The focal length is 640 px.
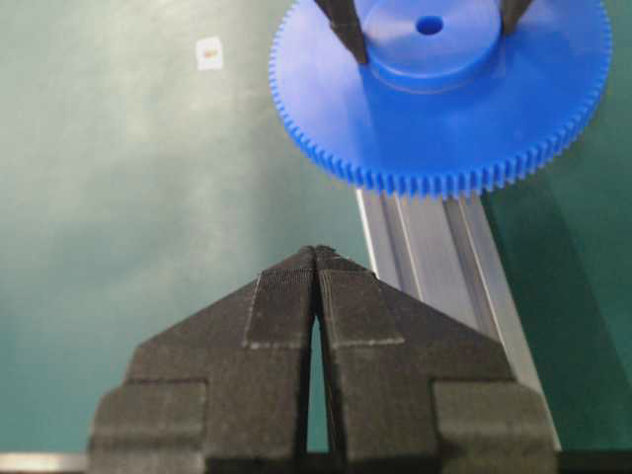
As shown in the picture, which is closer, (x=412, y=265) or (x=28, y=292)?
(x=412, y=265)

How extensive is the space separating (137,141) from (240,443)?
34.5 centimetres

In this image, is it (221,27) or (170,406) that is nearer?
(170,406)

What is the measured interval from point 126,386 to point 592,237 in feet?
0.926

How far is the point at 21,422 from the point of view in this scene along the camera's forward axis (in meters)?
0.316

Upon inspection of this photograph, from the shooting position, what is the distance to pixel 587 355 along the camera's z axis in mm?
286

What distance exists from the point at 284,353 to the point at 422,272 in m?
0.208

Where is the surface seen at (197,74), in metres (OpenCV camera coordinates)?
(-0.074, -0.112, 0.416)

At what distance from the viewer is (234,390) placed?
0.083m

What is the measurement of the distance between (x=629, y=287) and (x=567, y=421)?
0.072 m

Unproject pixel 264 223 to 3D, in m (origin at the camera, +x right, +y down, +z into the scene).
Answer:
(-0.026, -0.013, 0.350)

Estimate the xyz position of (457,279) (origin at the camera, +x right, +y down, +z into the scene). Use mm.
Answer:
(66, 15, 293)

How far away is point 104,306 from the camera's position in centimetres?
34.1

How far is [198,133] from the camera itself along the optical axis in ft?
1.281

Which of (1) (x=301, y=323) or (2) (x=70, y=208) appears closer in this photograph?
(1) (x=301, y=323)

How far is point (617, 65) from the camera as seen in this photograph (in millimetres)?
363

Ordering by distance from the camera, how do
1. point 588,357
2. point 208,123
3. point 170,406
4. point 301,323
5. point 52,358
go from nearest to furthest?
1. point 170,406
2. point 301,323
3. point 588,357
4. point 52,358
5. point 208,123

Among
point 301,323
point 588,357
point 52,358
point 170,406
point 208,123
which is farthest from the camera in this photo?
point 208,123

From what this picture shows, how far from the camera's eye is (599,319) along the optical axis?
0.961 feet

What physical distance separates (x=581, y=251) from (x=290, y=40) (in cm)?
17.1

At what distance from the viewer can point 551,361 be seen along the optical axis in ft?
0.941

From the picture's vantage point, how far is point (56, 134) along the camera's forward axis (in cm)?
41.1

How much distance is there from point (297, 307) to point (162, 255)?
0.248 meters
